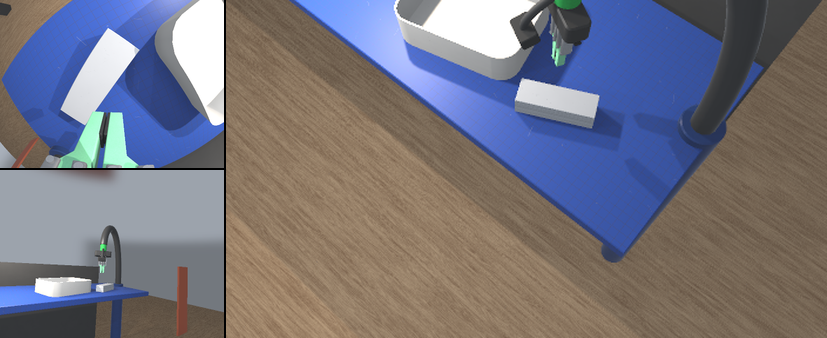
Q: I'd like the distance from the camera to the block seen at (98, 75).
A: I'd estimate 16.0 cm.
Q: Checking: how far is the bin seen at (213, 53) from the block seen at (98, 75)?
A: They're about 23.8 cm apart.
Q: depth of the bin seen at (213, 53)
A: 16.4 cm.
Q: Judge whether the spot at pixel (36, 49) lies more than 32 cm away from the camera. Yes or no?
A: No
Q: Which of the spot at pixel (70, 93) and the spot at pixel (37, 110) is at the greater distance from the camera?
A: the spot at pixel (37, 110)
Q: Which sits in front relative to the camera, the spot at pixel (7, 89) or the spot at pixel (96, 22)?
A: Closer: the spot at pixel (96, 22)
